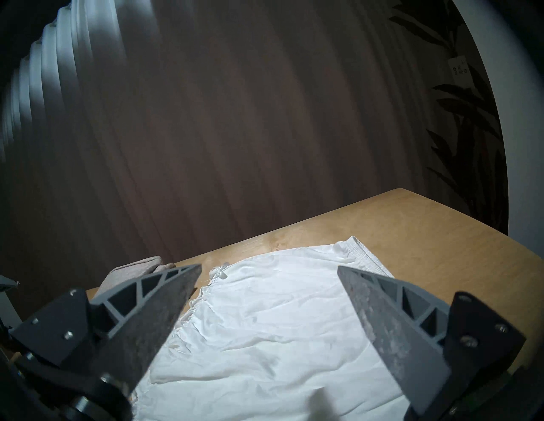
Input: What is the depth value of the spot seen at (279,323) (inches)?
Output: 9
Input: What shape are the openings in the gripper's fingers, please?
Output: The openings in the gripper's fingers are roughly triangular.
Input: Now find how far the spot seen at (279,323) is from the spot at (321,236). In inches, please.
Output: 9
Input: Determine whether the spot at (301,7) is positioned at a distance of less than 18 inches from the camera. (yes/no)
Output: no
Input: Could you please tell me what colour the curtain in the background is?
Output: The curtain looks dark greyish brown, with paler folds at the upper left.
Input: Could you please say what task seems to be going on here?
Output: The gripper seems to be handling a piece of fabric laid out on a table, perhaps to fold or straighten it.
